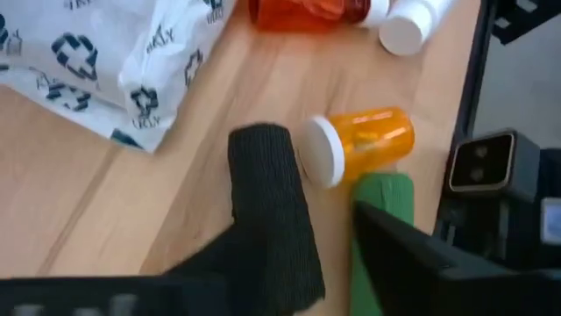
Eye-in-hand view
The white cap at pixel column 324, row 153 and the point at column 81, row 63 sit about 5.0 inches from each other.
The nearer to the camera, of the point at column 45, row 167 and the point at column 81, row 63, is the point at column 81, row 63.
Along the camera's viewing axis, the white cap at pixel column 324, row 153 is 6.2 inches out.
In this image, the depth of the point at column 482, row 52 is roughly 9.8 inches.
Comparing the point at column 351, row 144 with the point at column 249, row 104, the nearer to the camera is the point at column 351, row 144.
Between the point at column 482, row 52 and the point at column 351, row 144, the distance is 7.3 inches.
The straight-line distance between the point at column 249, row 104 and the point at column 45, row 167 is 4.8 inches.
